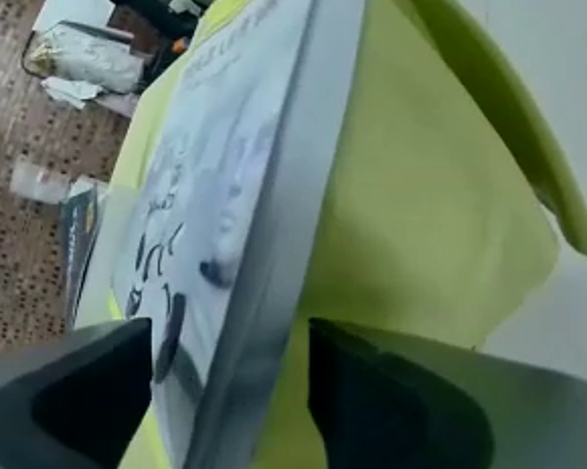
Identify the one closer to the camera: the yellow-green cloth at pixel <440, 180> or pixel <5, 261>. yellow-green cloth at pixel <440, 180>
Find the distance between pixel <65, 96> and the yellow-green cloth at pixel <440, 180>. I need it in m. A rough figure will do. Number only. 2.4
the depth at pixel <7, 166>? I need it in m. A rough figure will do. Number only. 1.8
